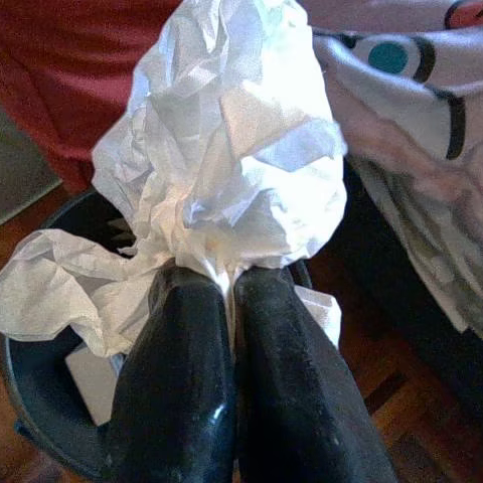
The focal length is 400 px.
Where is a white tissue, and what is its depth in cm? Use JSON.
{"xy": [218, 165], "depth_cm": 8.0}
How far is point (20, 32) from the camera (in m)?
0.269
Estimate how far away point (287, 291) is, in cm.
7.5
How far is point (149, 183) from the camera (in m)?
0.105
